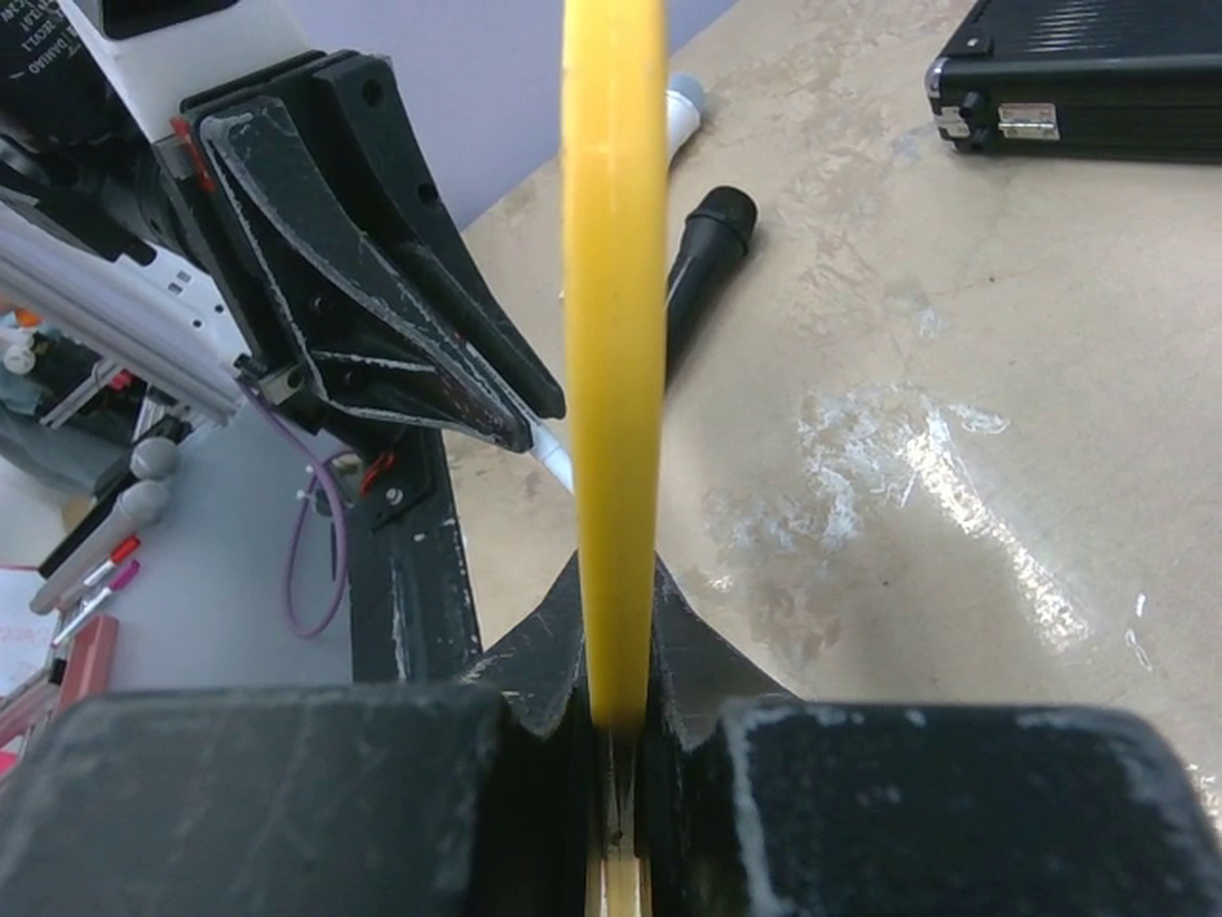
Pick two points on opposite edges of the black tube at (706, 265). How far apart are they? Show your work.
Actual size ≈ 13.6 cm
Edge pixels: (673, 374), (731, 188)
Apparent size = √((731 - 673)² + (374 - 188)²) = 195 px
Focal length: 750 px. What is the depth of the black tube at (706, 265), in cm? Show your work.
Distance = focal length × actual size / apparent size = 750 × 13.6 / 195 = 52.3 cm
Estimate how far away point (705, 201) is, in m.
0.527
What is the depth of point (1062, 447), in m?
0.353
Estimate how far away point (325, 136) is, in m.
0.225
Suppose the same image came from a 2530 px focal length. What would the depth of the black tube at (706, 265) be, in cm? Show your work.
Distance = focal length × actual size / apparent size = 2530 × 13.6 / 195 = 176.5 cm
